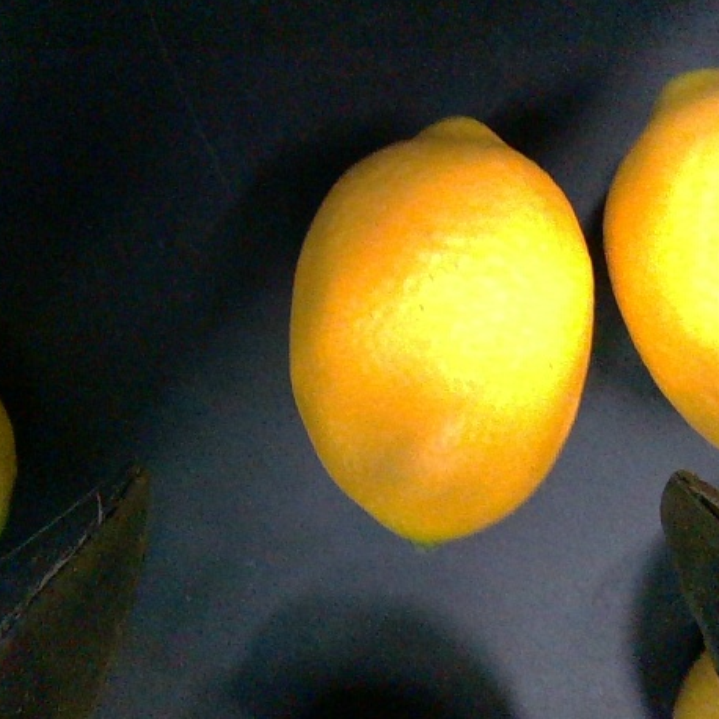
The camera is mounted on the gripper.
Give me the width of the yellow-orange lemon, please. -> 6.2 centimeters
